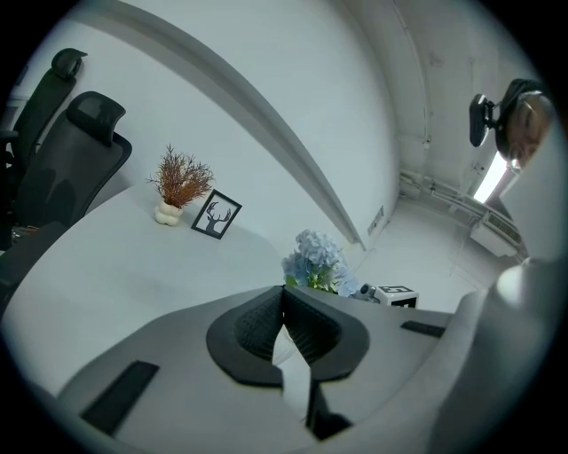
pixel [366, 145] depth	44.7 inches
nearer of pixel [327, 136] and pixel [191, 174]	pixel [191, 174]
pixel [355, 192] depth	53.7 inches
